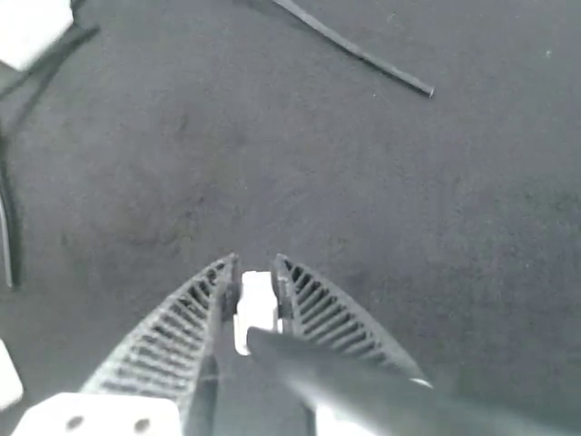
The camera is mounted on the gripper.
Question: Estimate how far from the lens the point at column 477, row 239 is. I need it in cm. Just the number.
Answer: 21.0

Question: Estimate how far from the lens the point at column 103, row 383 is. I need it in cm. Just the number.
Answer: 8.1

Question: Estimate how far from the lens the point at column 381, row 86 is. I need it in cm. Just the number.
Answer: 24.2

